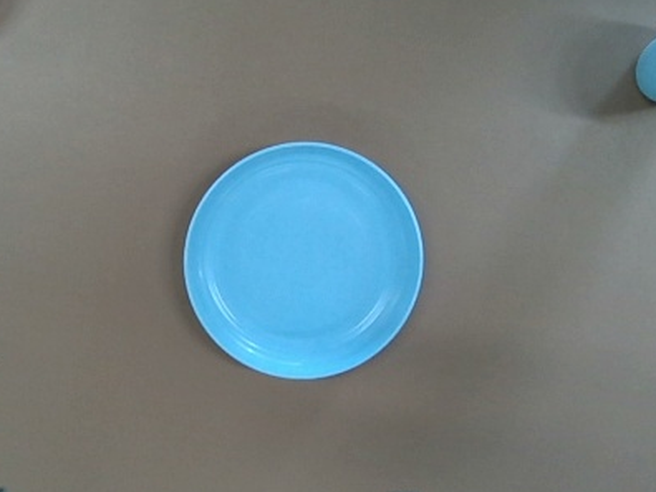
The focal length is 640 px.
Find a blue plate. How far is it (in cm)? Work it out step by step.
Position in the image: (302, 257)
Opposite edges: (219, 344), (387, 176)
Span in pixels = √((387 − 219)² + (344 − 176)²) = 238 px
Actual span ≈ 19.9 cm
Depth = focal length × actual span / span in pixels = 640 × 19.9 / 238 = 53.5 cm
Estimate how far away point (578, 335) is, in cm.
56.6
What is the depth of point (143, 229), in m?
0.549
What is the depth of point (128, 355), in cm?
56.7
